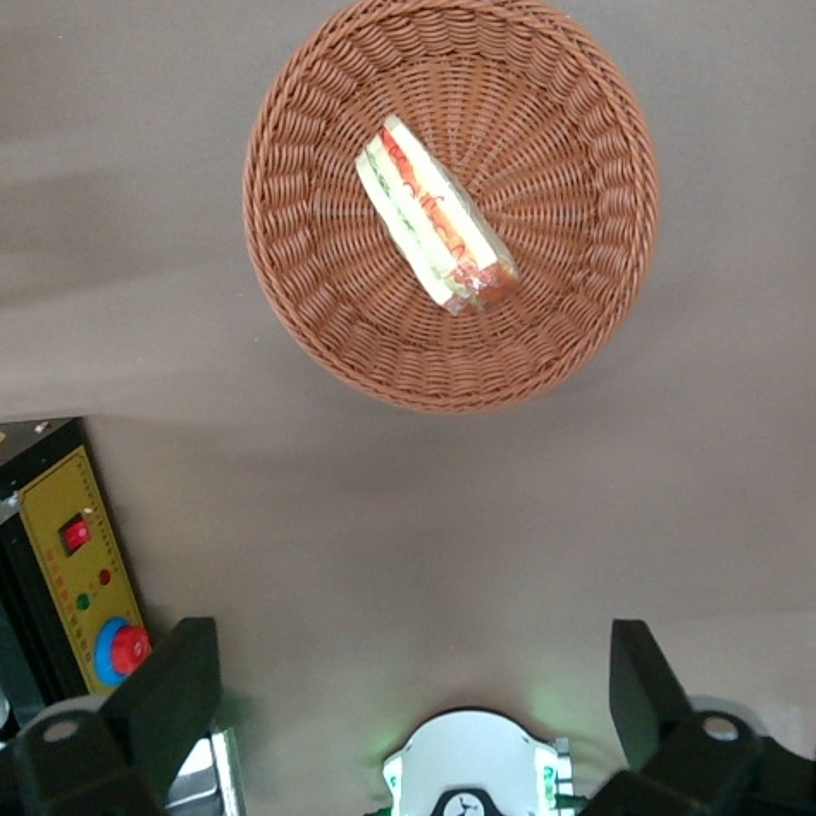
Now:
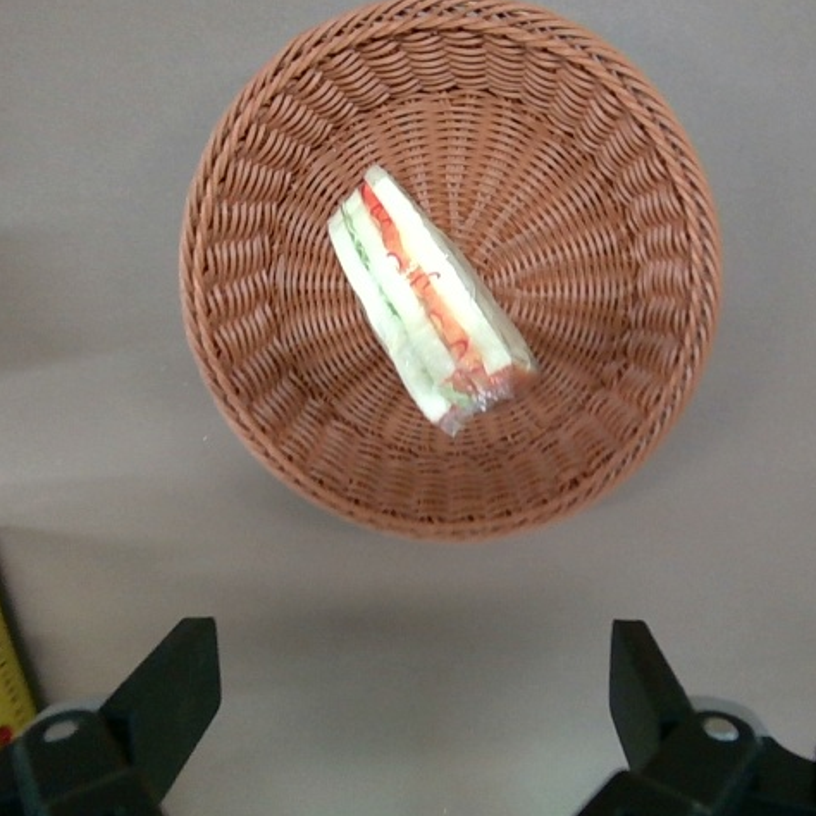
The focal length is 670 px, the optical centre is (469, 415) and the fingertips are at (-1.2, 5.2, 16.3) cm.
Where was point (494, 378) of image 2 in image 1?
[484, 271]
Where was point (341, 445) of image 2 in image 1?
[367, 340]
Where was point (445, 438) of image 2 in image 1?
[448, 331]
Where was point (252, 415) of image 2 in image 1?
[298, 314]
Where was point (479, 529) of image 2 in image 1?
[475, 402]
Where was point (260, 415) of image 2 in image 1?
[305, 314]
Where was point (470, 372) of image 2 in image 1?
[467, 268]
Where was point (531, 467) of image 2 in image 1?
[516, 355]
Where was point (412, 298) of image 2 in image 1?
[423, 216]
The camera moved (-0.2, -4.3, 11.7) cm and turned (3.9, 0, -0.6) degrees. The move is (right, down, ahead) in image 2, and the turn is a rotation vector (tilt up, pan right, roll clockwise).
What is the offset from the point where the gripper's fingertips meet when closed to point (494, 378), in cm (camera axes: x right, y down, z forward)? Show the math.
In image 1: (484, 271)
Lens distortion: small
With the camera's turn undone = (484, 271) rotated by (-3.9, 0, 0.6) degrees = (485, 318)
Disparity in y = 318 − 378 = -60 px
Pixels from centre = 318 − 415 = -97 px
Depth = (focal length × move down − pixels from centre × move ahead) ÷ disparity = (670 × (-4.3) − (-97) × 11.7) ÷ (-60) = (-2881 − (-1134.9)) ÷ (-60) = -1746.1 ÷ (-60) = 29.1 cm
Right of the camera = (x − centre x) × depth ÷ focal length = (494 − 469) × 29.1 ÷ 670 = 1.1 cm
Down from the camera = (y − centre y) × depth ÷ focal length = (378 − 415) × 29.1 ÷ 670 = -1.6 cm
Offset = (right, down, depth) − fingertips = (1.1, -1.6, 29.1) − (-1.2, 5.2, 16.3) = (2.3, -6.8, 12.8) cm
Between the fingers? no
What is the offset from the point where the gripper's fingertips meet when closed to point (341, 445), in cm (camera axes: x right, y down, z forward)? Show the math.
In image 1: (367, 340)
Lens distortion: small
With the camera's turn undone = (367, 340) rotated by (-3.9, 0, 0.6) degrees = (368, 385)
Disparity in y = 385 − 445 = -60 px
Pixels from centre = 385 − 415 = -30 px
Depth = (focal length × move down − pixels from centre × move ahead) ÷ disparity = (670 × (-4.3) − (-30) × 11.7) ÷ (-60) = (-2881 − (-351)) ÷ (-60) = -2530 ÷ (-60) = 42.2 cm
Right of the camera = (x − centre x) × depth ÷ focal length = (341 − 469) × 42.2 ÷ 670 = -8.1 cm
Down from the camera = (y − centre y) × depth ÷ focal length = (445 − 415) × 42.2 ÷ 670 = 1.9 cm
Offset = (right, down, depth) − fingertips = (-8.1, 1.9, 42.2) − (-1.2, 5.2, 16.3) = (-6.9, -3.3, 25.9) cm
Between the fingers? no
